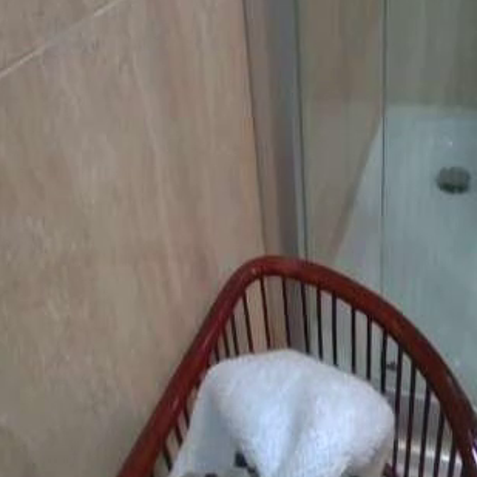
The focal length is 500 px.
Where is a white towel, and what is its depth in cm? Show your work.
Pixel: (306, 422)
Edge pixels: (197, 404), (372, 473)
Apparent size = √((372 − 197)² + (473 − 404)²) = 188 px
Physical size ≈ 6.6 cm
Distance = focal length × physical size / apparent size = 500 × 6.6 / 188 = 17.6 cm
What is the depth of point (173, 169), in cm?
37.4
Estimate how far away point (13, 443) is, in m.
0.264
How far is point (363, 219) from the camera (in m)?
0.551
